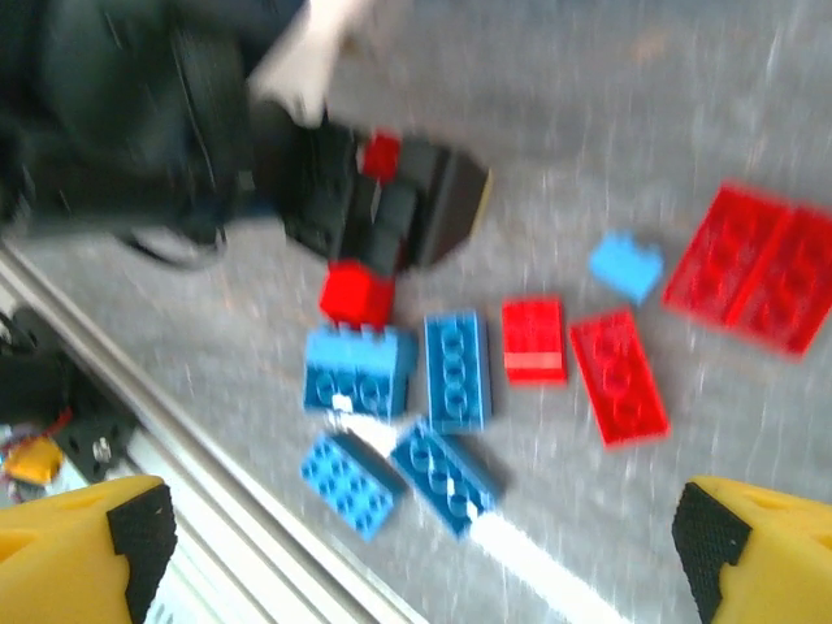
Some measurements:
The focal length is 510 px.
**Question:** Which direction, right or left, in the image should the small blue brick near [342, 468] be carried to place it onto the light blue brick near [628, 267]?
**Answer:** Right.

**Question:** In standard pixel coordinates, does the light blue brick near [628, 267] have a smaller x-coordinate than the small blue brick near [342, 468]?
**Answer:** No.

